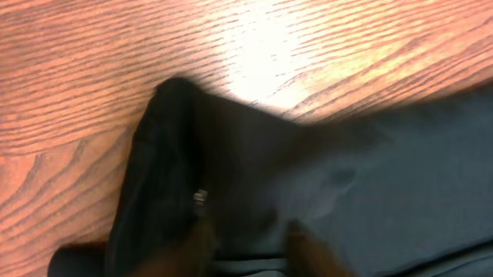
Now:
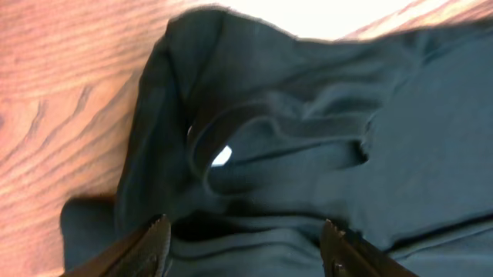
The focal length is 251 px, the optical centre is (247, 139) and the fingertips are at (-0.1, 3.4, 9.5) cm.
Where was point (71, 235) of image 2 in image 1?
out of view
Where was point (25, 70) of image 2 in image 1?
[25, 127]
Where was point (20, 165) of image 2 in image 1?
[11, 216]
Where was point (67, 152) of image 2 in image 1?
[59, 202]
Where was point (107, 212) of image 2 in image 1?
[97, 263]
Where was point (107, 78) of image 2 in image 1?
[102, 133]
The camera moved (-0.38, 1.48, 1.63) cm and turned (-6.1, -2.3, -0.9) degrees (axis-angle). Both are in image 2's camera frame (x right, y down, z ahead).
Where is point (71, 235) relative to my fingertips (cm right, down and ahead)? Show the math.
Match in image 1: out of view, so can't triangulate
Depth ≈ 18.0 cm
Right of the camera ≈ -12.9 cm
Down from the camera ≈ 7.0 cm
From the fingertips = (right, down, depth) − fingertips = (-12.9, 7.0, 18.0) − (-0.1, 3.4, 9.5) = (-12.8, 3.6, 8.5) cm
Between the fingers? no
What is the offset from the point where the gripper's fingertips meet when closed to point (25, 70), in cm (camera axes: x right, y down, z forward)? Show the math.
Match in image 1: (25, 127)
Lens distortion: small
With the camera's turn undone = (25, 127) rotated by (6.1, 2.3, 0.9) degrees = (40, 97)
Parallax in y = 97 − 70 = 27 px
Pixels from centre = 97 − 139 = -42 px
Depth = (focal length × move down − pixels from centre × move ahead) / parallax = (251 × 1.48 − (-42) × 1.63) / 27 = (371.48 − (-68.46)) / 27 = 439.94 / 27 = 16.3 cm
Right of the camera ≈ -14.6 cm
Down from the camera ≈ -4.5 cm
From the fingertips = (right, down, depth) − fingertips = (-14.6, -4.5, 16.3) − (-0.1, 3.4, 9.5) = (-14.5, -7.9, 6.8) cm
Between the fingers? no
